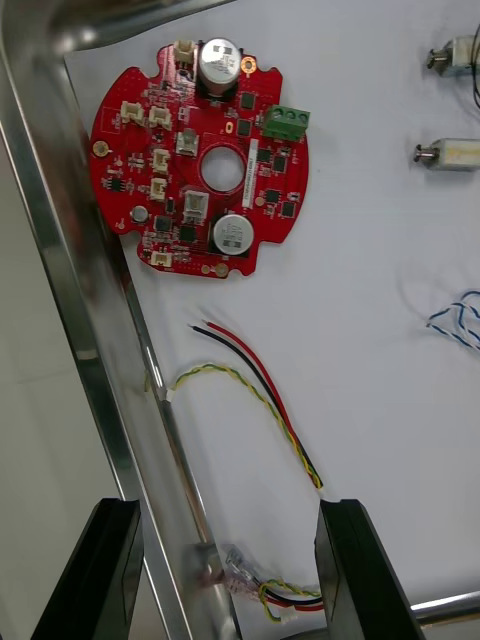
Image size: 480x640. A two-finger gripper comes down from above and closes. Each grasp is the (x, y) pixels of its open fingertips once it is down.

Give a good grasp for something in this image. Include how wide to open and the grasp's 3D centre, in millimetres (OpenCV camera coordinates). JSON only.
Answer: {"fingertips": [[194, 236], [278, 235]], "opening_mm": 36, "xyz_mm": [2, -35, 167]}

